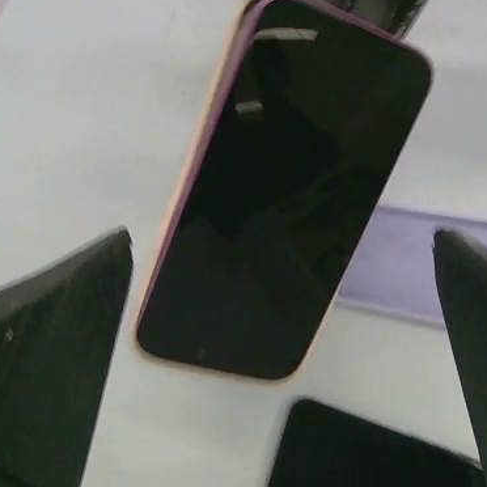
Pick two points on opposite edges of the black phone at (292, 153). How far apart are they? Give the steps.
True span ≈ 14.2 cm
Opposite edges: (205, 368), (350, 14)
Span in the image = √((350 - 205)² + (368 - 14)²) = 383 px
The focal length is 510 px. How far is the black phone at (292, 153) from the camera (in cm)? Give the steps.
Depth = focal length × true span / span in the image = 510 × 14.2 / 383 = 18.9 cm
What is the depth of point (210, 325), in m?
0.192
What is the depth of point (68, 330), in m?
0.105
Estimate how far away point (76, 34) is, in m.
0.542
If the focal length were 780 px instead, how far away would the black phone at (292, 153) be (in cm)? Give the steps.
Depth = focal length × true span / span in the image = 780 × 14.2 / 383 = 28.9 cm
